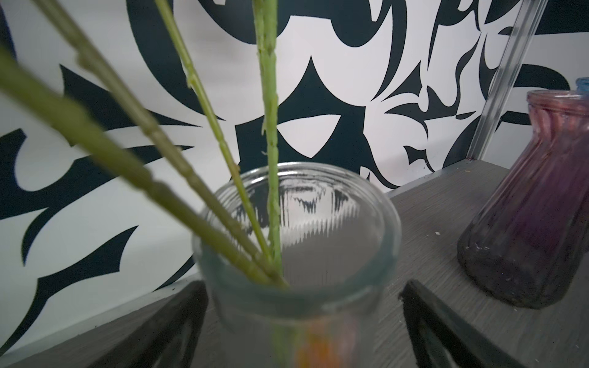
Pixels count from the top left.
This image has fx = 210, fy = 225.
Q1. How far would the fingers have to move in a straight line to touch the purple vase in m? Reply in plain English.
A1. Looks like 0.273 m.

